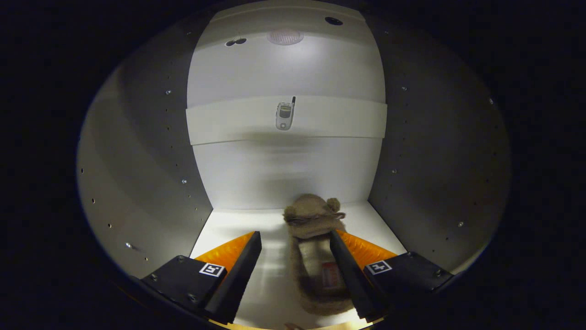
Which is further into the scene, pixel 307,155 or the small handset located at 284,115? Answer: Pixel 307,155.
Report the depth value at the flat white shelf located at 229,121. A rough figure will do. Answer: I'd estimate 21 centimeters.
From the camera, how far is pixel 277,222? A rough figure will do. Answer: The camera is 26 centimeters from pixel 277,222.
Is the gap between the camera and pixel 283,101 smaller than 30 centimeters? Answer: Yep
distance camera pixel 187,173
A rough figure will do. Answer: Its depth is about 21 centimeters.
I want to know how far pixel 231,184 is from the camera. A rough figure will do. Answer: 27 centimeters.
